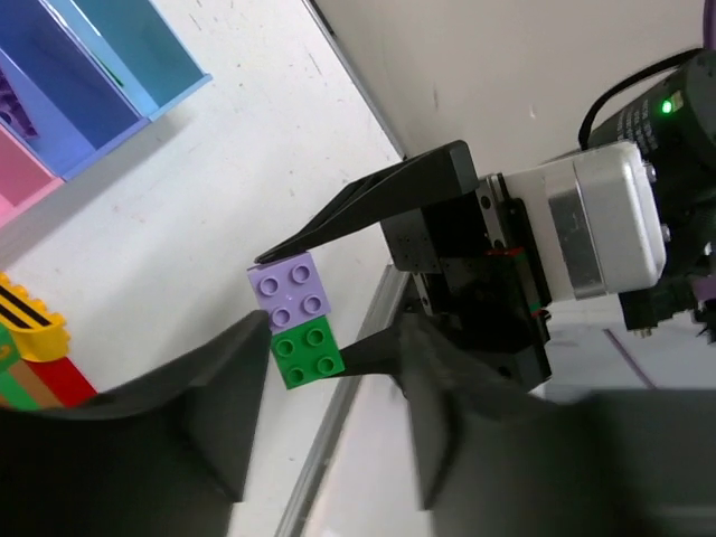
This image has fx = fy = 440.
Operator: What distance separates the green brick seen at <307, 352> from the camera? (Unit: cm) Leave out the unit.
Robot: 22.3
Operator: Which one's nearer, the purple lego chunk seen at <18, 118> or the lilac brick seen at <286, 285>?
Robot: lilac brick
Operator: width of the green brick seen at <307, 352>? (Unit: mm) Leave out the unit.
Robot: 31
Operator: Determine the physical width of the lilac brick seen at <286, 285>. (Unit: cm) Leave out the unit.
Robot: 3.1
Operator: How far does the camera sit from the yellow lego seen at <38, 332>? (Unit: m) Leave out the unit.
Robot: 0.245
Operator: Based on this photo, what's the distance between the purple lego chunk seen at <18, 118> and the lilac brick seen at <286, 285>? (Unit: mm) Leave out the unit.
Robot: 229
